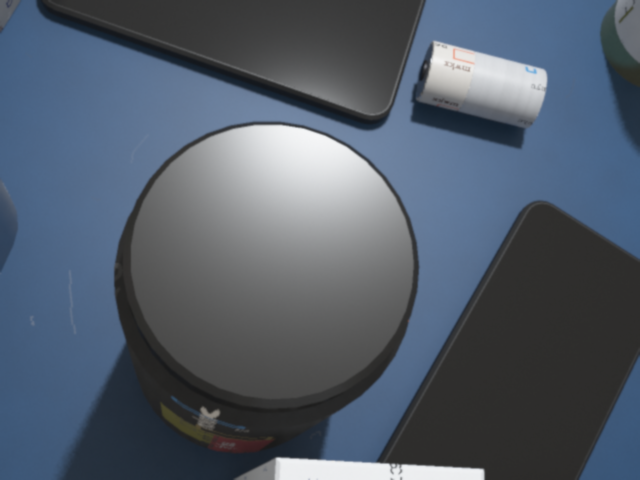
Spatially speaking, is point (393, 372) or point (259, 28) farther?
point (259, 28)

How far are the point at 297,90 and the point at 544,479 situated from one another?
0.609ft

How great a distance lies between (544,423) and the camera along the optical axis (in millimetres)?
353

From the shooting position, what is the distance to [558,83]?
407 mm

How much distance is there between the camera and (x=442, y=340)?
0.365m

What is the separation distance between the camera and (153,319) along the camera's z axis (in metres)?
0.215

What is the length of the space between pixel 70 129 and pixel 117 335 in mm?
88

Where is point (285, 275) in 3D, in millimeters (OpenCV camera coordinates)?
(-9, 9, 223)

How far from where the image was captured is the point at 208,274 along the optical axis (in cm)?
22.0

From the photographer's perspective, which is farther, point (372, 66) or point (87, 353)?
point (372, 66)

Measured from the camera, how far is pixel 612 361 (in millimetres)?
364

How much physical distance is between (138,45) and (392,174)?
0.121m

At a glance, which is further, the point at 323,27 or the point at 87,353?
the point at 323,27

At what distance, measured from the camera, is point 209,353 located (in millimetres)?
214

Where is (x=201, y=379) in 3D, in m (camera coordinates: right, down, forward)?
(-0.028, 0.033, 0.212)

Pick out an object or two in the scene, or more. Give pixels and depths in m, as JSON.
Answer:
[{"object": "battery", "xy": [481, 85], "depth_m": 0.373}]

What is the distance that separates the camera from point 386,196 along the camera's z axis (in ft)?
0.764

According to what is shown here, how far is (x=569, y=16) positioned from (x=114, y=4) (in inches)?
8.16
